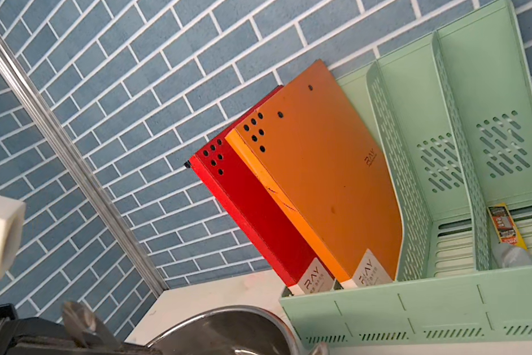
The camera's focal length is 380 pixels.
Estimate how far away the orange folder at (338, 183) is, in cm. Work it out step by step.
Physical size: about 26.7 cm
Opposite edges: (271, 96), (398, 261)
Size in pixels = sqrt((398 - 271)^2 + (261 - 96)^2) = 208 px
Depth = focal length * physical size / size in pixels = 380 * 26.7 / 208 = 48.8 cm
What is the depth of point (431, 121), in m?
0.534
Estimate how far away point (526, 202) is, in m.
0.533
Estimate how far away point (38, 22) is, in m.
0.802
